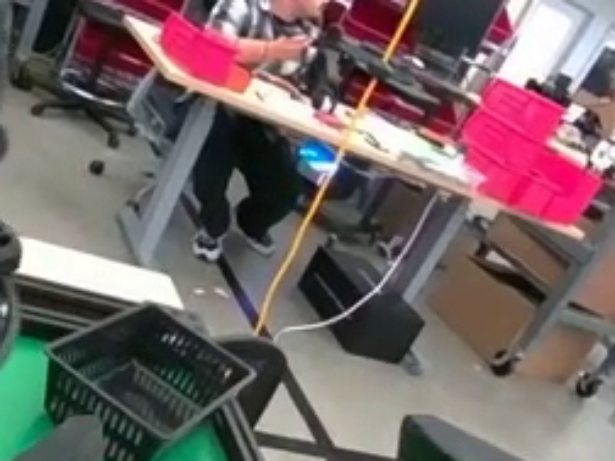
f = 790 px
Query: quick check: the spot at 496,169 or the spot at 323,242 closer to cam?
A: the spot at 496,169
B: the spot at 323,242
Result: A: the spot at 496,169
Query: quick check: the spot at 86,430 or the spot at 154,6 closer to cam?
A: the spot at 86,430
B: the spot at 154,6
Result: A: the spot at 86,430
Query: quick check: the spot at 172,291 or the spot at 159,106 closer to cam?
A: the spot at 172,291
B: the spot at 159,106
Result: A: the spot at 172,291
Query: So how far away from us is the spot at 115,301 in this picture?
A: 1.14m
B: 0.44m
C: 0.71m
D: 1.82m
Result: C: 0.71m
